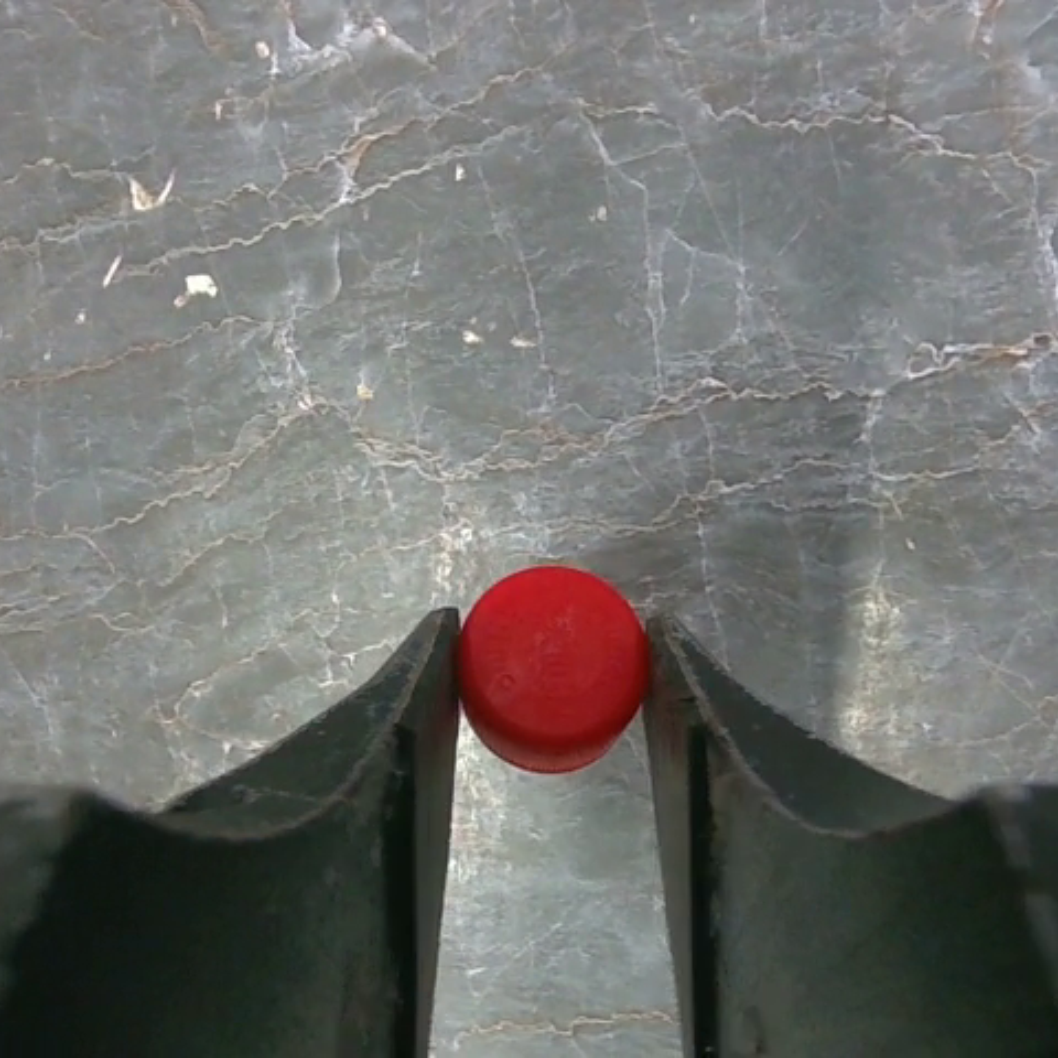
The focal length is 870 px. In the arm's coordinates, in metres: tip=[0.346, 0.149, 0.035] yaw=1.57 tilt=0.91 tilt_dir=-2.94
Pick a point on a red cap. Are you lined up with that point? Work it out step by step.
Red cap: at (552, 651)
Where the gripper would land if it went straight down: (552, 633)
Error right in the image ~ 0.002 m
Error up in the image ~ -0.002 m
Image right, in the arm's axes = (cos(yaw), sin(yaw)) = (cos(1.57), sin(1.57)) = (0.001, 1.000)
Image up, in the arm's axes = (-sin(yaw), cos(yaw)) = (-1.000, 0.001)
Move = error right * image right + error up * image up = 0.002 * (0.001, 1.000) + (-0.002) * (-1.000, 0.001) = (0.002, 0.002) m
Goal = tip + move = (0.346, 0.149) + (0.002, 0.002) = (0.348, 0.151) m
Distance to move = sqrt(0.002**2 + 0.002**2) = 0.003 m
Lined up (within 0.02 m)? 0.003 < 0.02, so yes
